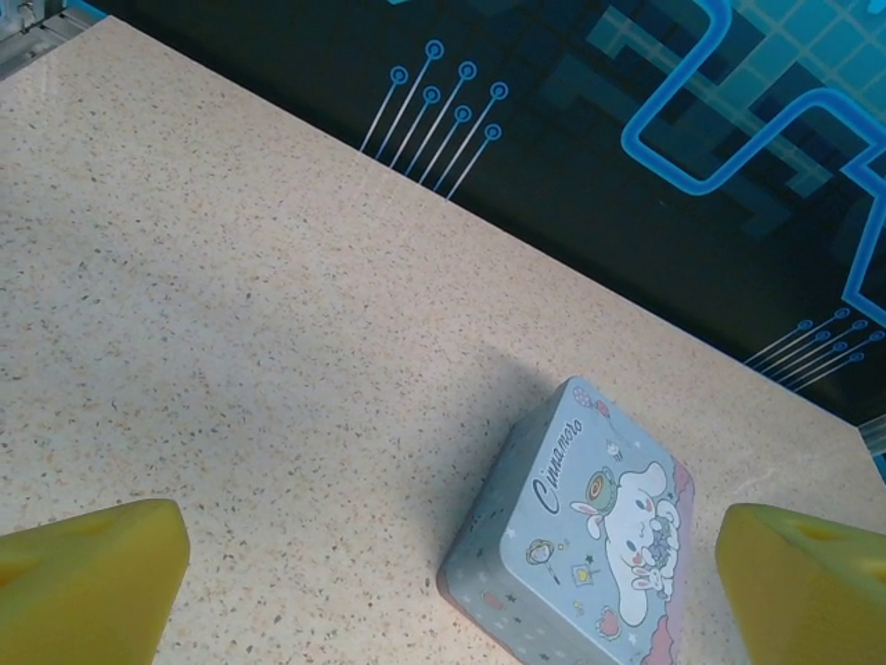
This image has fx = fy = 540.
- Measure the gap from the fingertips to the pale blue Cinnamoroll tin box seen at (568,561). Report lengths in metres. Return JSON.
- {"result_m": 0.247}
